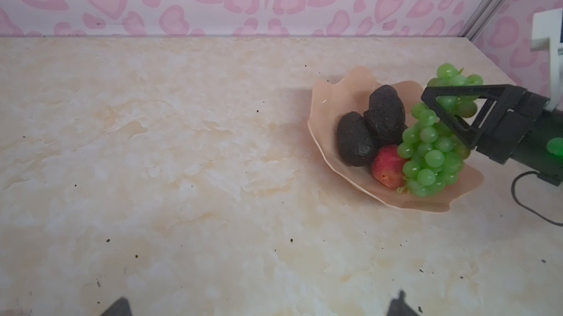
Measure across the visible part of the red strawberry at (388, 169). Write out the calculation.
Actual span ≈ 5.5 cm
Opposite edges: (387, 187), (390, 146)
Apparent span = √((390 - 387)² + (187 - 146)²) = 41 px
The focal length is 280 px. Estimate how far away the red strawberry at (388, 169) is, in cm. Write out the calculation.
Depth = focal length · actual span / apparent span = 280 · 5.5 / 41 = 37.6 cm
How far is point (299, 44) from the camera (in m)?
0.613
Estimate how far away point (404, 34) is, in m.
0.751
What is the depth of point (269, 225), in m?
0.359
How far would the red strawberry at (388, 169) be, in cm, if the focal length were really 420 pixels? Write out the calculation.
Depth = focal length · actual span / apparent span = 420 · 5.5 / 41 = 56.3 cm
